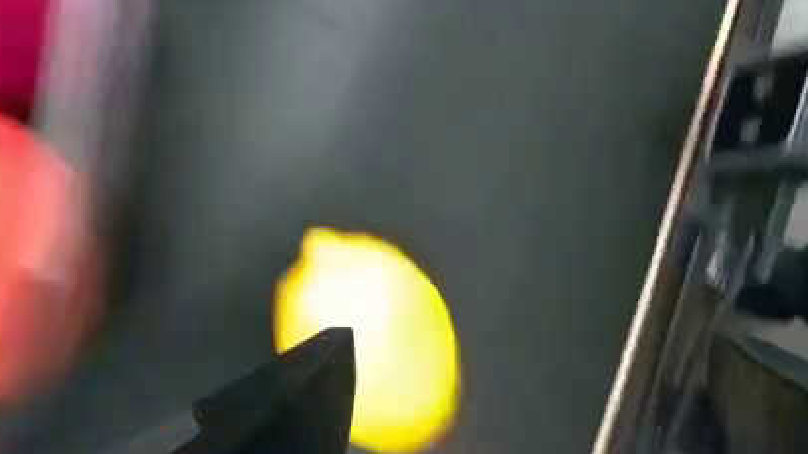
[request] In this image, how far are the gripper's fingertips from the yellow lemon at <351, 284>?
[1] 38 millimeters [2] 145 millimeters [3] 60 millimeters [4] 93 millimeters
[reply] [4] 93 millimeters
